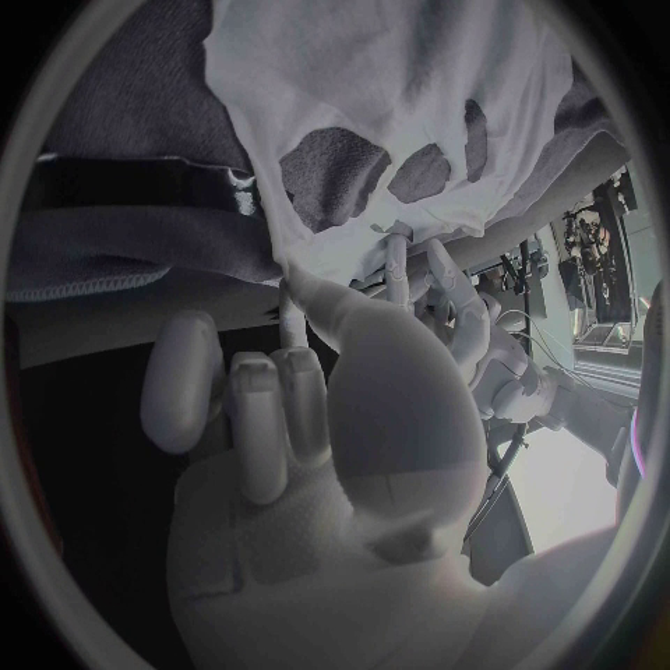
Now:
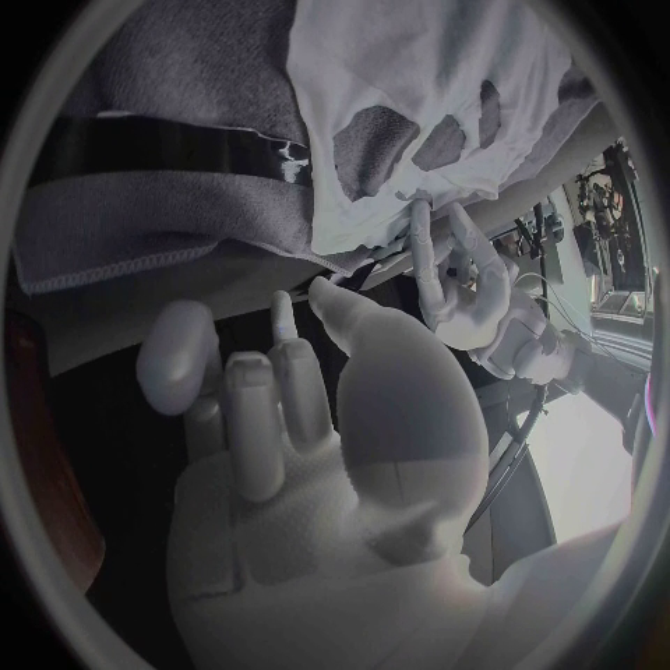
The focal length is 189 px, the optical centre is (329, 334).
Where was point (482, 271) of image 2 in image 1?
[460, 312]
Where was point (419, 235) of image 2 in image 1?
[393, 271]
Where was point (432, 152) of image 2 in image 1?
[407, 184]
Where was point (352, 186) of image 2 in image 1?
[316, 217]
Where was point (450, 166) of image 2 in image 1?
[432, 199]
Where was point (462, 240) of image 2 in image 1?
[440, 279]
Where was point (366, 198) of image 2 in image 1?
[333, 230]
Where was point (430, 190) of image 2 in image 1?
[410, 223]
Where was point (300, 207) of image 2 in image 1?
[255, 238]
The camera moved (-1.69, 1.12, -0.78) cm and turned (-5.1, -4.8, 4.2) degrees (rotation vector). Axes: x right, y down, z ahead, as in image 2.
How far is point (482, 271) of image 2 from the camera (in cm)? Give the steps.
Match in image 1: (460, 312)
Lens distortion: too large to triangulate
Depth ≈ 13.0 cm
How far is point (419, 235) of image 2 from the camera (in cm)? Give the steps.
Match in image 1: (393, 271)
Lens distortion: too large to triangulate
Depth ≈ 14.5 cm
